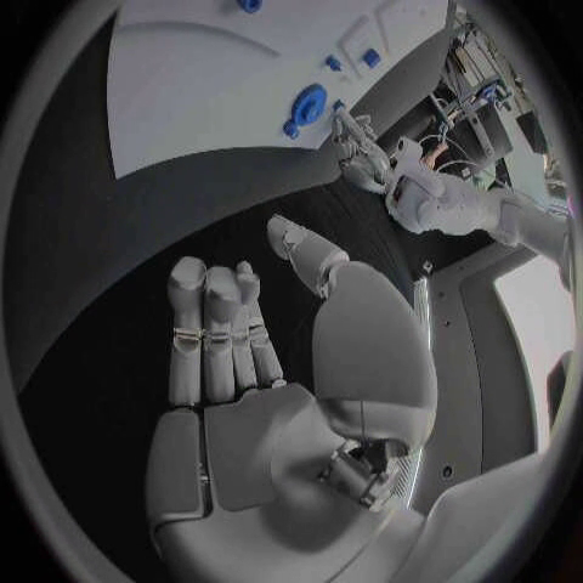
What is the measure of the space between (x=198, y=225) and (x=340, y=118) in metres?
0.316

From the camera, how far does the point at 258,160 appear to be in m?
0.249

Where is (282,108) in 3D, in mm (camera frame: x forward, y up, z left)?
(168, 195, 6)

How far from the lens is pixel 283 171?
1.140 feet

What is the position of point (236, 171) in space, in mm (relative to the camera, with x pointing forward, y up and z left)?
(235, 157, 83)

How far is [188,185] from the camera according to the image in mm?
181

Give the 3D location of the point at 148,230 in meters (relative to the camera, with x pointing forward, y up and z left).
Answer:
(0.179, 0.069, 0.198)

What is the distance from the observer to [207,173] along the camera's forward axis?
189 mm

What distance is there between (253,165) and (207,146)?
0.385ft

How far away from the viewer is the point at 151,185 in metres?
0.131

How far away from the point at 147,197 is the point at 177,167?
0.153 feet

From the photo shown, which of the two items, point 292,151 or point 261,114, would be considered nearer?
point 261,114

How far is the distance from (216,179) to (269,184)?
16.7cm

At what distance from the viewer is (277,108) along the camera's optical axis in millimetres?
163

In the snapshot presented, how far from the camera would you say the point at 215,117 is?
0.403ft

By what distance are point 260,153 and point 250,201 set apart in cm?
13.7

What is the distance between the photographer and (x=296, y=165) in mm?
366

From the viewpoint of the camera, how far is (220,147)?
0.540 feet

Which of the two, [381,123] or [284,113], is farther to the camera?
[381,123]

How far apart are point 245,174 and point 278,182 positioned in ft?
0.478

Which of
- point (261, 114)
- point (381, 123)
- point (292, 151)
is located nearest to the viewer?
point (261, 114)

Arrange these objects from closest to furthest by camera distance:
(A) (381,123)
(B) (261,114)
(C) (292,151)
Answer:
(B) (261,114) < (C) (292,151) < (A) (381,123)
